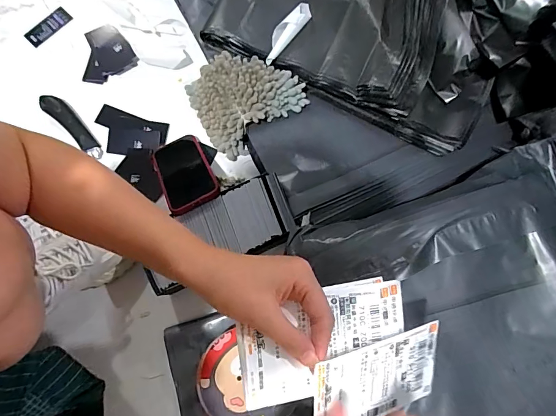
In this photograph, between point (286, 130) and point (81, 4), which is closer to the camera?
point (286, 130)

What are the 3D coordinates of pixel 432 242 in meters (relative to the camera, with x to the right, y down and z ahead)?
(0.172, 0.039, 0.404)

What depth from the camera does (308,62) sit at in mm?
595

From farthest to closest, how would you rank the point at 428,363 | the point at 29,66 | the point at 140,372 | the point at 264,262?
the point at 29,66
the point at 140,372
the point at 428,363
the point at 264,262

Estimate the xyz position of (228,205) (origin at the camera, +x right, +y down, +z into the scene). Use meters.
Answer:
(-0.072, -0.004, 0.525)

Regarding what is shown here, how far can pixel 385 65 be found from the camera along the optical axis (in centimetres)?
56.0

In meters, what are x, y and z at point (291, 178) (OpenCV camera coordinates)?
(0.020, -0.045, 0.555)

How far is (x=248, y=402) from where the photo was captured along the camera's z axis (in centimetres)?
25.9

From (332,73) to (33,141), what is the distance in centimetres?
42.5

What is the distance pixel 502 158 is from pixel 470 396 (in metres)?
0.285

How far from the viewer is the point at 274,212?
1.730 feet

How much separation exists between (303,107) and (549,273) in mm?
398

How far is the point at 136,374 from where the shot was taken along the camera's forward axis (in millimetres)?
542

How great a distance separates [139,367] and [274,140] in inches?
15.83

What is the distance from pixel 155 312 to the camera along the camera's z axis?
56.5 cm

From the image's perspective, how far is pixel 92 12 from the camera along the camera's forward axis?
2.204 ft

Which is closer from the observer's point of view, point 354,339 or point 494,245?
point 354,339

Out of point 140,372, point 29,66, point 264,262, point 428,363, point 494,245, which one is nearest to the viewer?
point 264,262

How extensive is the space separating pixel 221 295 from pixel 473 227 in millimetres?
293

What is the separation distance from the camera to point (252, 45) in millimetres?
584

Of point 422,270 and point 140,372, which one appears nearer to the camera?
point 422,270

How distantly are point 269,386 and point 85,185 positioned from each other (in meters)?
0.223

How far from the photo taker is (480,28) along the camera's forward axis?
1.703 ft
